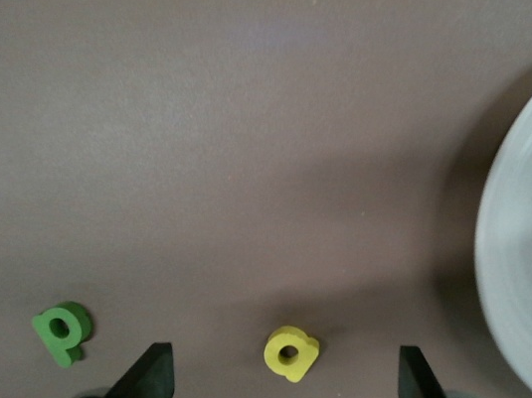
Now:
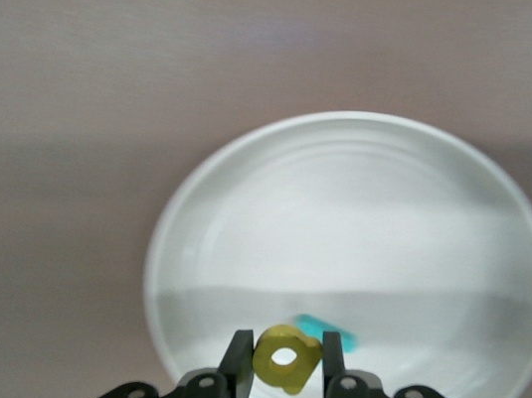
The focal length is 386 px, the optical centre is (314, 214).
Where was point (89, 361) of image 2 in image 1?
[379, 396]
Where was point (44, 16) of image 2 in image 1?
[294, 13]
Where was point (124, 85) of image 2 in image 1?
[388, 60]
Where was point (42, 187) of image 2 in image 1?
[306, 201]
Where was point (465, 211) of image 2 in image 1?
out of view
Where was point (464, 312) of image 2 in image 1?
out of view
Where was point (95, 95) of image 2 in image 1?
[357, 80]
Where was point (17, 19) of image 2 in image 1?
[266, 26]
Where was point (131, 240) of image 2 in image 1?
[415, 233]
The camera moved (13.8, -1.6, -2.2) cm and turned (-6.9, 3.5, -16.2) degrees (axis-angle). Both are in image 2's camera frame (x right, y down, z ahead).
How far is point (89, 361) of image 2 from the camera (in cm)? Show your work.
Match in image 1: (379, 396)
Lens distortion: small
Corrected for the turn = (379, 396) rotated by (6.9, -3.5, 16.2) degrees = (309, 349)
Shift in x = 309 - 89 = 220 px
Pixels from centre = 309 - 314 = -5 px
Depth = (focal length * move right - pixels from centre * move ahead) / shift = (386 * 13.8 - (-5) * (-2.2)) / 220 = (5326.8 - 11) / 220 = 5315.8 / 220 = 24.2 cm
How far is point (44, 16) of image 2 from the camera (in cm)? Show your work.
Match in image 1: (294, 13)
Lens distortion: small
Corrected for the turn = (294, 13) rotated by (6.9, -3.5, 16.2) degrees = (336, -51)
Shift in x = 336 - 44 = 292 px
Pixels from centre = 336 - 314 = 22 px
Depth = (focal length * move right - pixels from centre * move ahead) / shift = (386 * 13.8 - 22 * (-2.2)) / 292 = (5326.8 - (-48.4)) / 292 = 5375.2 / 292 = 18.4 cm
